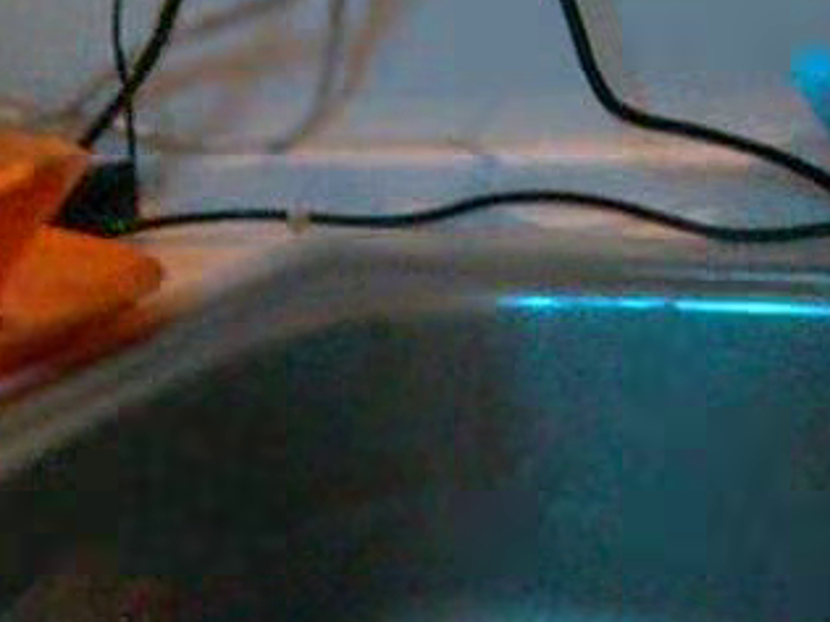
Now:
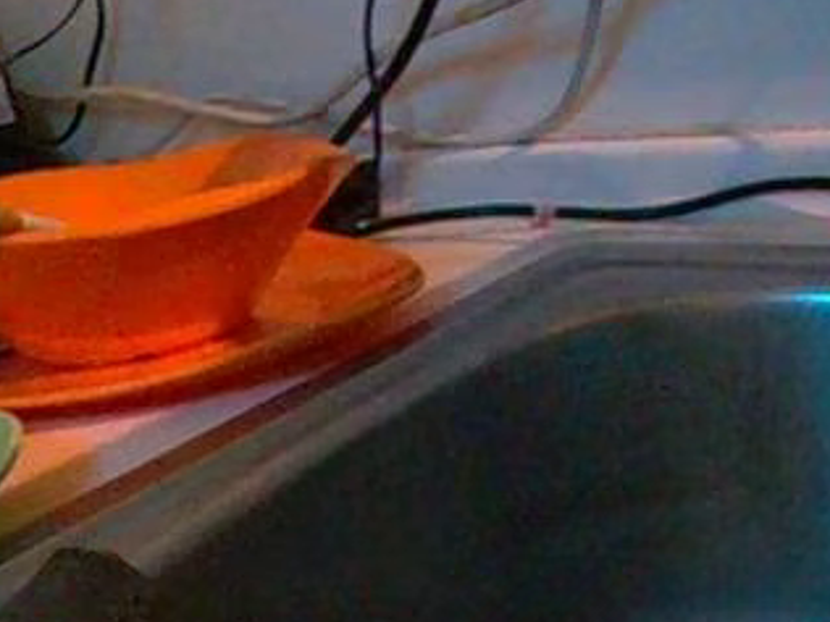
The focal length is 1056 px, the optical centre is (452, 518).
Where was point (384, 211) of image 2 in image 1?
[143, 211]
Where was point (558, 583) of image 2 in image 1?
[302, 574]
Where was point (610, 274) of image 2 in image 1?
[350, 278]
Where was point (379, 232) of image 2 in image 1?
[137, 232]
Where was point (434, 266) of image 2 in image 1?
[177, 266]
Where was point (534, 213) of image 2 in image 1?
[288, 218]
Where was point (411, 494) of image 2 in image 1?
[142, 488]
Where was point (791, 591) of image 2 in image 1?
[524, 575]
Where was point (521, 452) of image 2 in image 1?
[259, 448]
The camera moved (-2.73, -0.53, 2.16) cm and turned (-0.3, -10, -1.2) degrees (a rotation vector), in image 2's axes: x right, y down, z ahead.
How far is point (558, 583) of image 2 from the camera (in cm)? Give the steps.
Same point in image 1: (302, 574)
Lens distortion: small
Corrected for the turn = (302, 574) rotated by (0.3, 10, 1.2) degrees = (486, 567)
Parallax in x = 486 - 558 = -72 px
Pixels from centre = 486 - 452 = 34 px
Depth = (focal length × move right - pixels from centre × move ahead) / parallax = (1056 × (-2.73) - 34 × 2.16) / (-72) = (-2882.88 - 73.44) / (-72) = -2956.32 / (-72) = 41.1 cm
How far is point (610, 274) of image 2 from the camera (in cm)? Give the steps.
Same point in image 1: (350, 278)
Lens distortion: small
Corrected for the turn = (350, 278) rotated by (0.3, 10, 1.2) degrees = (540, 272)
Parallax in x = 540 - 610 = -70 px
Pixels from centre = 540 - 452 = 88 px
Depth = (focal length × move right - pixels from centre × move ahead) / parallax = (1056 × (-2.73) - 88 × 2.16) / (-70) = (-2882.88 - 190.08) / (-70) = -3072.96 / (-70) = 43.9 cm
